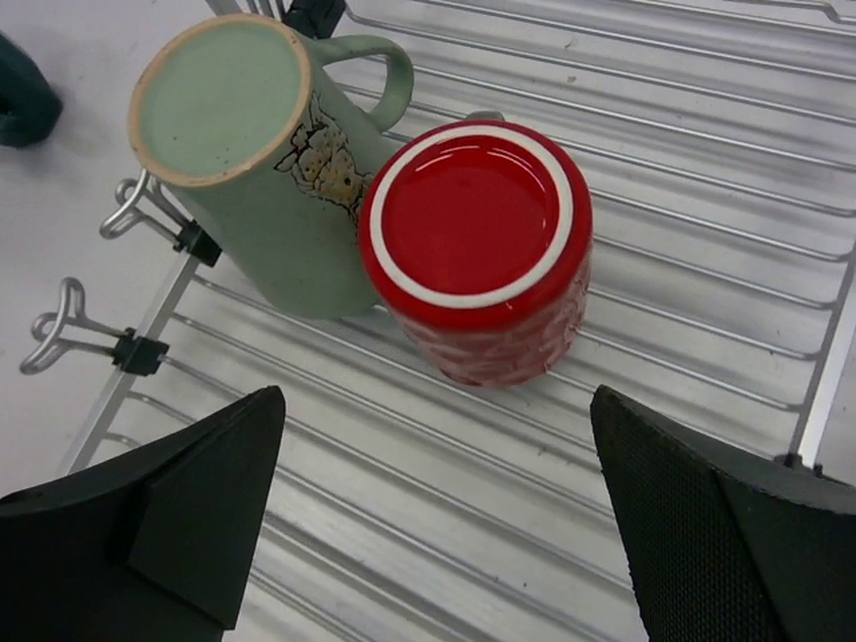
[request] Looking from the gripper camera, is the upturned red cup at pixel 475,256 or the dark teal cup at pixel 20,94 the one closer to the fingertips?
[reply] The upturned red cup.
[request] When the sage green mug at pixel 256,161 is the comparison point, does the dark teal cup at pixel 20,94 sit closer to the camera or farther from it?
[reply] Farther.
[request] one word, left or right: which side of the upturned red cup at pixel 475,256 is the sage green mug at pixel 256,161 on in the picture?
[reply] Left.
